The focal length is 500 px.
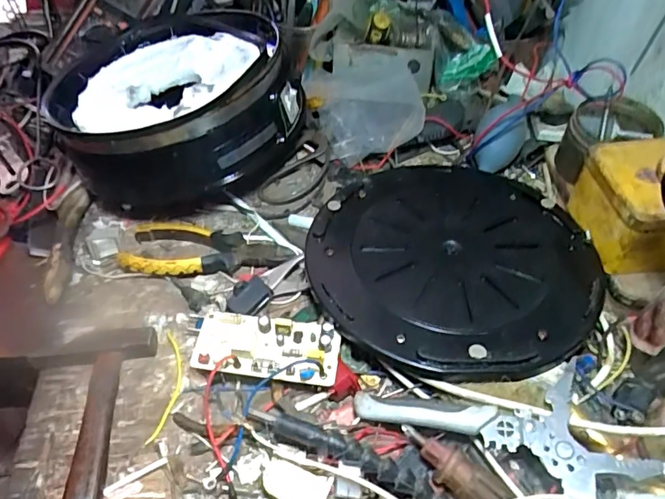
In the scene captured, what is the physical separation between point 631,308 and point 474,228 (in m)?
0.15

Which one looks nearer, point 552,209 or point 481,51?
point 552,209

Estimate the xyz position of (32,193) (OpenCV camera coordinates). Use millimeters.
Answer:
(-340, -63, 568)

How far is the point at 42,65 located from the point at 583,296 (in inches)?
28.22

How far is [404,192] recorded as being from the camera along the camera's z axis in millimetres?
498

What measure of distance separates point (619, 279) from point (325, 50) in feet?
1.40

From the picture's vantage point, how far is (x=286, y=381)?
386 mm

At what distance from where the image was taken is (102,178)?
47.1cm

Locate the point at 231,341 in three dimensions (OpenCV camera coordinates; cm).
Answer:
(-8.1, 7.4, 40.2)

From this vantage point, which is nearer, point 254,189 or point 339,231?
point 339,231

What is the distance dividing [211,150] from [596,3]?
48.7 centimetres

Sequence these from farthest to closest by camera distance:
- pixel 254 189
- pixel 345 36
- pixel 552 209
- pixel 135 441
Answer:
1. pixel 345 36
2. pixel 254 189
3. pixel 552 209
4. pixel 135 441

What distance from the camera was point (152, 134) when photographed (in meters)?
0.43

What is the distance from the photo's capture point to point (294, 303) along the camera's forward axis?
46.7cm

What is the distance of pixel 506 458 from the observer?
369mm

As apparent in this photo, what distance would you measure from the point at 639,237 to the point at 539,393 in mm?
156

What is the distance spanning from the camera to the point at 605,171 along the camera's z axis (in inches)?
16.99

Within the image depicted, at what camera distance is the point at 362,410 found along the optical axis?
364 mm

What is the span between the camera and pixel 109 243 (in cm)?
49.0

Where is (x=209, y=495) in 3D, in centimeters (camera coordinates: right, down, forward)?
(-8.7, 17.4, 35.5)

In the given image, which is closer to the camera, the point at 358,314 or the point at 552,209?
the point at 358,314

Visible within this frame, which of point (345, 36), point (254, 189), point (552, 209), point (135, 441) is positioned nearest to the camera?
point (135, 441)

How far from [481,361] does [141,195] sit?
1.114 ft
